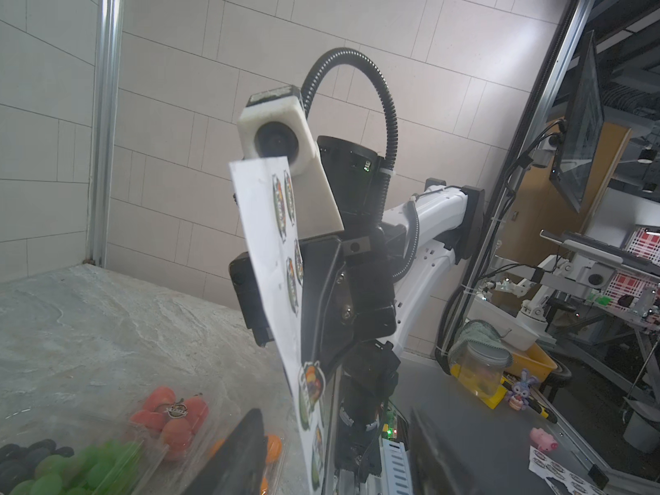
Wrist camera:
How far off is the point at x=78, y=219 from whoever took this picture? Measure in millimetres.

Its depth is about 711 mm.

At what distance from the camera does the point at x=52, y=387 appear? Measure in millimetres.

I'd estimate 381 mm.

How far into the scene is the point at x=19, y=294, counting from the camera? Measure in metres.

Close to 0.542 m.

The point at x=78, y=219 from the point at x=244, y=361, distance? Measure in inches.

I get 22.3 in.

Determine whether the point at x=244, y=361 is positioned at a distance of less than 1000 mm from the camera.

Yes.

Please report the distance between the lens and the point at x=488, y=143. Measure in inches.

Somewhere near 25.9 in.

